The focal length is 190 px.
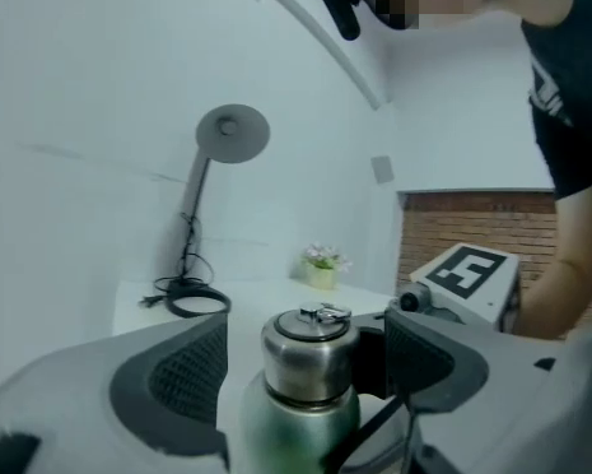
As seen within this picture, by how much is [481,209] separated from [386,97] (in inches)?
44.70

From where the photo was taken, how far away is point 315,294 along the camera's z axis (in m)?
0.653

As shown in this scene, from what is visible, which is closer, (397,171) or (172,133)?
(172,133)

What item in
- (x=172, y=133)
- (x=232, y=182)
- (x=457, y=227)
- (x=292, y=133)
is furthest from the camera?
(x=457, y=227)

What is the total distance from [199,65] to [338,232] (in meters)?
0.960

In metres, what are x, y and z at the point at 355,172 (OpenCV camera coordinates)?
(0.358, -0.387, 1.078)

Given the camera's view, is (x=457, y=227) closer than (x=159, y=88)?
No

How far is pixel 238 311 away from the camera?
1.382 feet

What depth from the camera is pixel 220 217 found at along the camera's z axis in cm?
59.2

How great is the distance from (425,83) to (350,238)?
64.15 inches

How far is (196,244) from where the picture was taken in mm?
549

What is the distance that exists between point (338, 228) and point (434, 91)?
1.571 meters

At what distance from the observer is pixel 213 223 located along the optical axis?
1.898ft

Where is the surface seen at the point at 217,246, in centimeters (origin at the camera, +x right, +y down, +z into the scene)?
(-25.4, 3.3, 60.1)

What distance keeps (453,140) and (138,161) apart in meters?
1.847

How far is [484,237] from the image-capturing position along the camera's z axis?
40.61 inches

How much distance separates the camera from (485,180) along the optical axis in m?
0.957

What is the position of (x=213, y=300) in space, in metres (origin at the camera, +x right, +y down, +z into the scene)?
(-0.187, 0.144, 0.413)

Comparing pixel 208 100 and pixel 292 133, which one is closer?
pixel 208 100

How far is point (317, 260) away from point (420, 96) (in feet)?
5.764

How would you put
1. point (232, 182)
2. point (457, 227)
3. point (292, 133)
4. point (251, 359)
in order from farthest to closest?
point (457, 227)
point (292, 133)
point (232, 182)
point (251, 359)

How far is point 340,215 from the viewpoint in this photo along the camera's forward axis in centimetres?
104.1

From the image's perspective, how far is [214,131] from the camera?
0.354 meters
